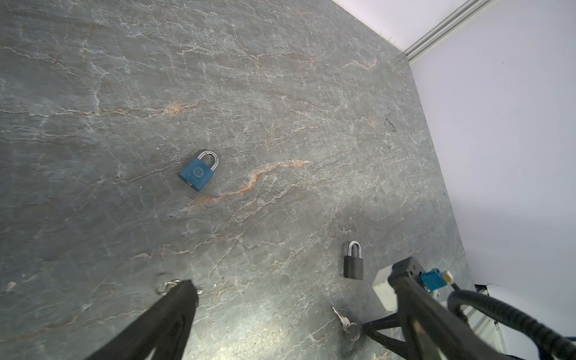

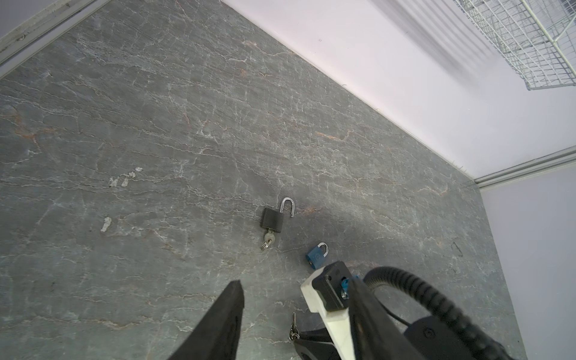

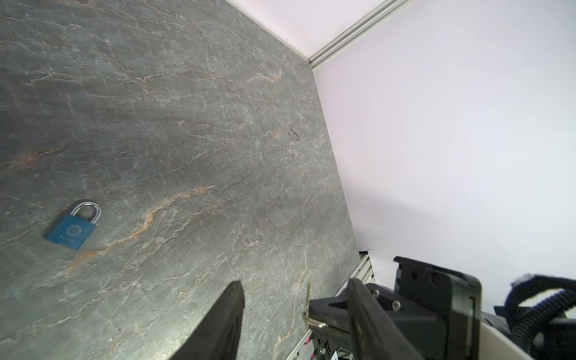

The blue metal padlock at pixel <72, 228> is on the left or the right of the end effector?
Left.
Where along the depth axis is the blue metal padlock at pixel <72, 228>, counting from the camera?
0.192 m.
